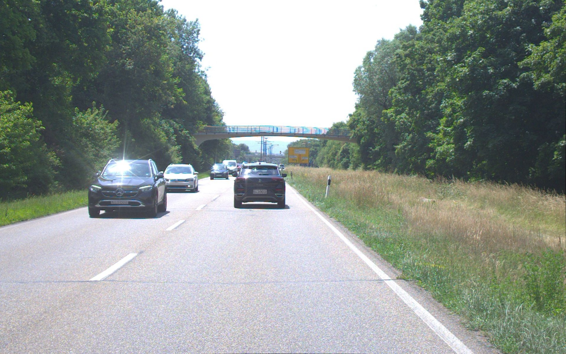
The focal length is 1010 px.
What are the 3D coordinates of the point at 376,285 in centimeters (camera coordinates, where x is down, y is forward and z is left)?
(140, 1269, -119)

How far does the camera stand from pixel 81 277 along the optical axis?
44.0 ft

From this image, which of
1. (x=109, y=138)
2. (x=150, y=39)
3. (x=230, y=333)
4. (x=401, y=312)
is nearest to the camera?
(x=230, y=333)

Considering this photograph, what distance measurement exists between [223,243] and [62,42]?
39.9m

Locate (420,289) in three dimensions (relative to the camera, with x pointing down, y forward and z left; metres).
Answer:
(1.40, 12.31, -1.69)

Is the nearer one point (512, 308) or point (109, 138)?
point (512, 308)

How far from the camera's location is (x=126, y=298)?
1141 centimetres

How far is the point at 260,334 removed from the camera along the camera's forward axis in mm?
9049

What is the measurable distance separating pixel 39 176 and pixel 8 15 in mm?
7703

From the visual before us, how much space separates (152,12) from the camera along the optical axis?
75.9 meters

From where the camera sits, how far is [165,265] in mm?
15144

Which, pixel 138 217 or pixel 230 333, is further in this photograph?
pixel 138 217

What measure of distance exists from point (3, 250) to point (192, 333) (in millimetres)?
9347

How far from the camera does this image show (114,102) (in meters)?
76.9

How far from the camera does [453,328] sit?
9.37 m

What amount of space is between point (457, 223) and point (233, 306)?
41.8ft

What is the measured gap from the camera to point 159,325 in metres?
9.46

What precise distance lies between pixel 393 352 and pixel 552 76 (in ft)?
140

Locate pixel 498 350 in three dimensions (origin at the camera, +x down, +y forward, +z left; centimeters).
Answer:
(144, 827, -178)

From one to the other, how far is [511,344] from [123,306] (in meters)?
4.30

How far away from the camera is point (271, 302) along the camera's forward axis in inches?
440

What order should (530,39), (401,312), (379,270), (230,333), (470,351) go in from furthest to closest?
(530,39) > (379,270) > (401,312) > (230,333) > (470,351)

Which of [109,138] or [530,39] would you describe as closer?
[530,39]
